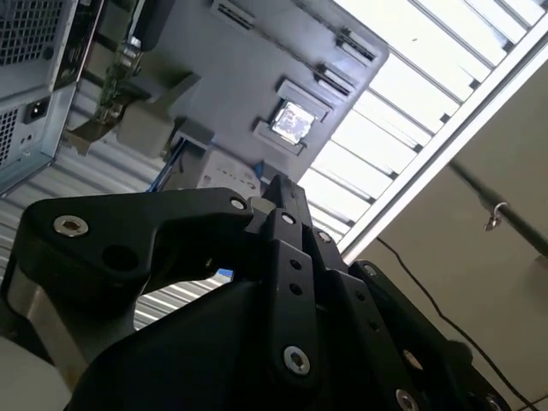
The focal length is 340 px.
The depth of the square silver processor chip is 338 millimeters.
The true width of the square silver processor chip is 36 millimeters.
